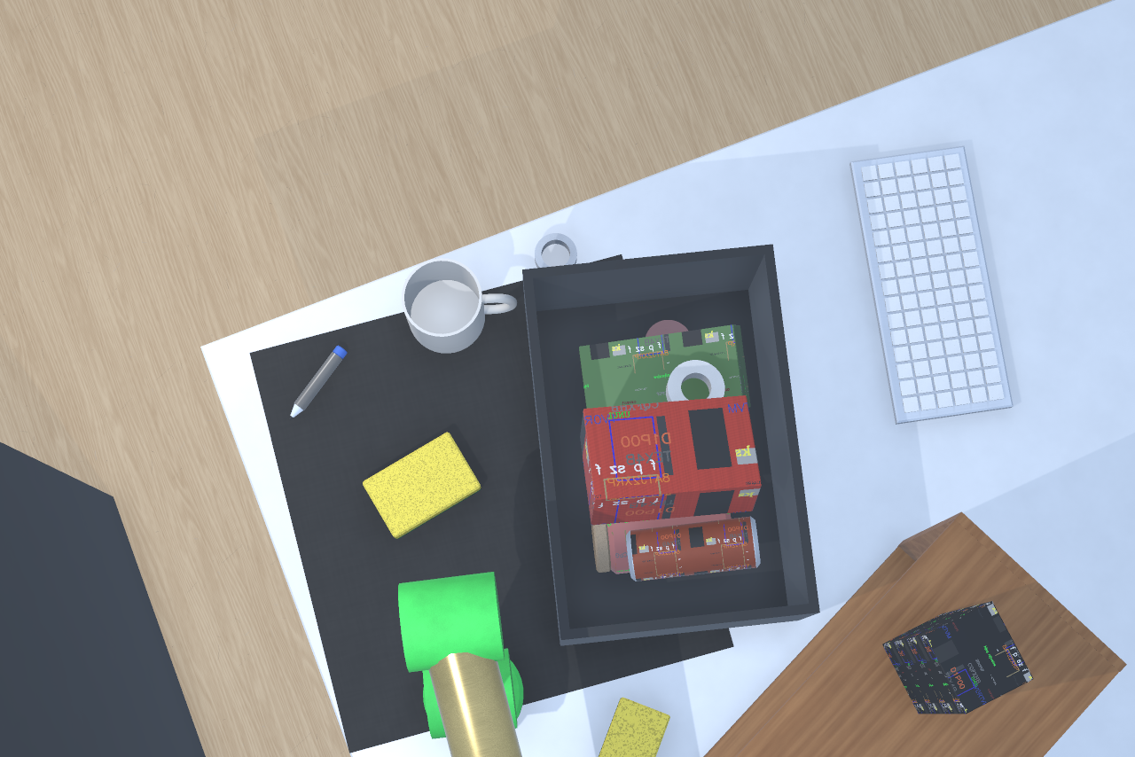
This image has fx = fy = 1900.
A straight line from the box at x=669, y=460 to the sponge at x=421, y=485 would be 0.31m long.
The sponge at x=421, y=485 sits 2.06m from the camera.
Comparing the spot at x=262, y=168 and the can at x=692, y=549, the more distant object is the spot at x=262, y=168.
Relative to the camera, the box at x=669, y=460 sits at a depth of 1.89m.
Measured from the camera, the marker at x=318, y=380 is 2.09m away.
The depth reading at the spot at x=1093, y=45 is 2.18m.
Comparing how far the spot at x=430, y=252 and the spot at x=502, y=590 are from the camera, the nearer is the spot at x=502, y=590.
